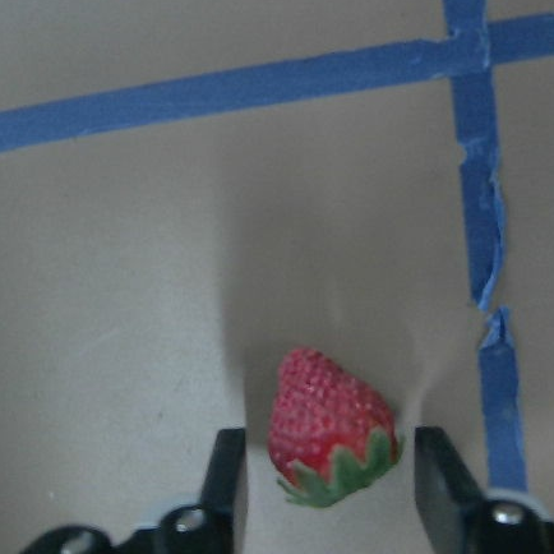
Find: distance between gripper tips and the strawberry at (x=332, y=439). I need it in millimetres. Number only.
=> 32
